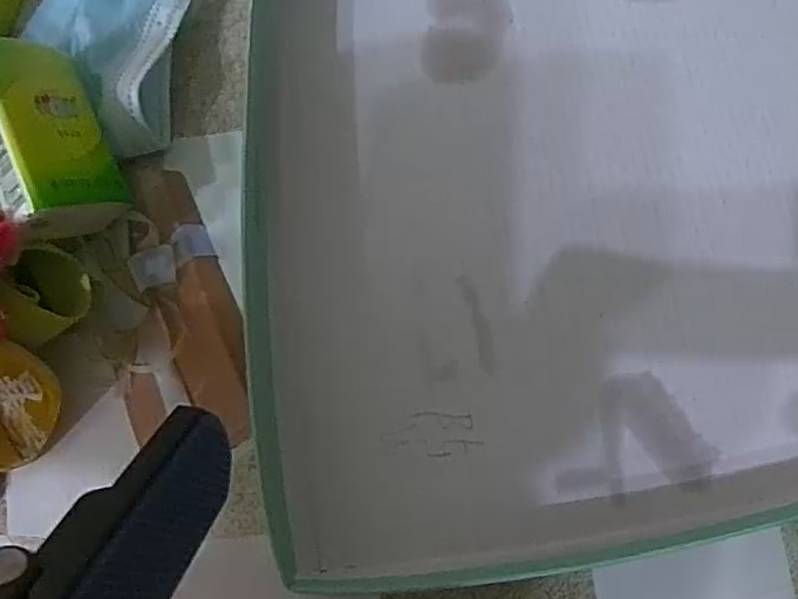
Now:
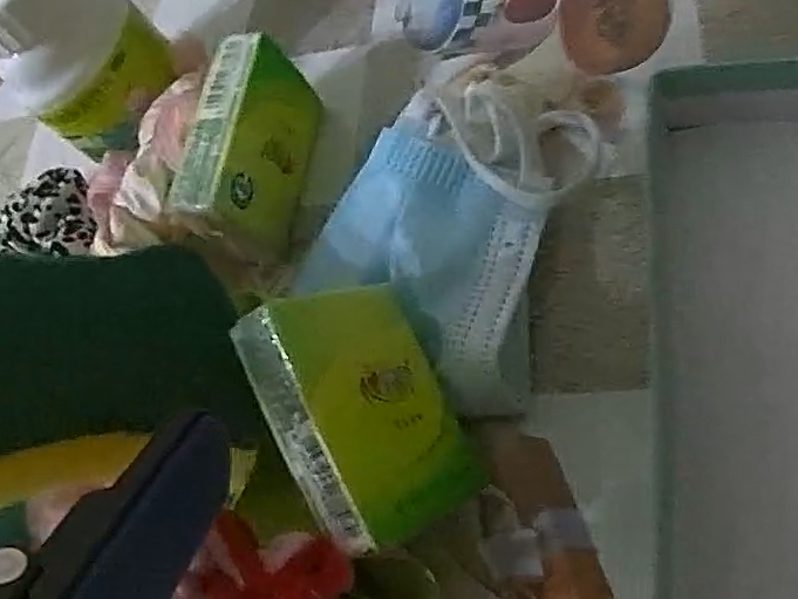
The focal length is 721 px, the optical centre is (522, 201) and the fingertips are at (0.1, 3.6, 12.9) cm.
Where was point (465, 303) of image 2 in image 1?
[121, 64]
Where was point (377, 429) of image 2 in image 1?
[45, 132]
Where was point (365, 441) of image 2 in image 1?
[35, 138]
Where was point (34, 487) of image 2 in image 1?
out of view
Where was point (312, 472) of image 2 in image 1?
out of view
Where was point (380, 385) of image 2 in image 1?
[50, 104]
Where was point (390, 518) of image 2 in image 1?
[47, 192]
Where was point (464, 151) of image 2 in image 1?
out of view
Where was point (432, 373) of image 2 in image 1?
[95, 118]
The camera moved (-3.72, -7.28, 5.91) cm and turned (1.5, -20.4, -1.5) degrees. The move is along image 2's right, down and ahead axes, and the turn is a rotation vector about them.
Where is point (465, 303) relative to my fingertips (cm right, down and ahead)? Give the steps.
Match in image 1: (121, 64)
Lens distortion: too large to triangulate
Depth by eye: about 19.6 cm
Right of the camera = (x - centre x) * depth / focal length = (465 - 522) * 19.6 / 721 = -1.5 cm
Down from the camera = (y - centre y) * depth / focal length = (303 - 201) * 19.6 / 721 = 2.8 cm
Offset = (right, down, depth) - fingertips = (-1.5, 2.8, 19.6) - (0.1, 3.6, 12.9) = (-1.6, -0.8, 6.7) cm
Between the fingers? no
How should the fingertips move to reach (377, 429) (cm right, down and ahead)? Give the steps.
Match in image 1: (45, 132)
Lens distortion: too large to triangulate
Depth by eye: about 16.2 cm
Right of the camera: about -3.4 cm
Down from the camera: about 5.4 cm
Offset = (right, down, depth) - fingertips = (-3.4, 5.4, 16.2) - (0.1, 3.6, 12.9) = (-3.5, 1.8, 3.3) cm
Between the fingers? no
